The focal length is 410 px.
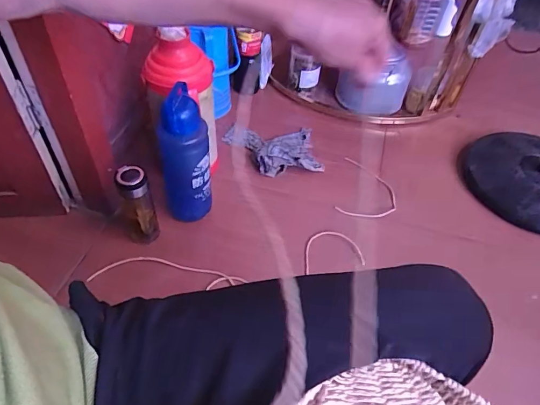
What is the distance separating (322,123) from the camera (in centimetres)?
122.8

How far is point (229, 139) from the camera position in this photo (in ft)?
3.73

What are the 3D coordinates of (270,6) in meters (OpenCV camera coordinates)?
(0.000, -0.165, 0.342)

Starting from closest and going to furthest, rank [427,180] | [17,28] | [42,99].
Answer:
[17,28]
[42,99]
[427,180]

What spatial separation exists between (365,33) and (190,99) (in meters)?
0.47

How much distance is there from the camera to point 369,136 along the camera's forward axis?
1220 mm

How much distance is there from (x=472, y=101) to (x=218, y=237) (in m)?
0.84

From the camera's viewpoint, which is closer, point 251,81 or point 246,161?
point 246,161

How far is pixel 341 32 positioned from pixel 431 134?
0.94 meters

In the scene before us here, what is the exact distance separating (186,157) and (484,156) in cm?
78.0

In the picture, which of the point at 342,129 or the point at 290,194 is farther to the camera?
the point at 342,129

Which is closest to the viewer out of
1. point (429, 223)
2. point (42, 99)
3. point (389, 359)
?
point (389, 359)

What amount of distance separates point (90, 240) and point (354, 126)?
79.0 cm

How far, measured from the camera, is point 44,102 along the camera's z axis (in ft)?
2.39

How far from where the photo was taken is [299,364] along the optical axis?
0.25m

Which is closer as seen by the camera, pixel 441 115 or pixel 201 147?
pixel 201 147

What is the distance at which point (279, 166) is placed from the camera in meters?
1.04

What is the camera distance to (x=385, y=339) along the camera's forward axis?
329 mm

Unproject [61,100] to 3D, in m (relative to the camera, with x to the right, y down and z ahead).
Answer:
(-0.371, -0.182, 0.704)

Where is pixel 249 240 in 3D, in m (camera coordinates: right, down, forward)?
(-0.048, 0.086, 0.924)

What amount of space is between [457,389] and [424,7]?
1.38 metres

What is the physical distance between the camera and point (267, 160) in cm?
103.4

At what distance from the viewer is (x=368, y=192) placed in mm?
1023
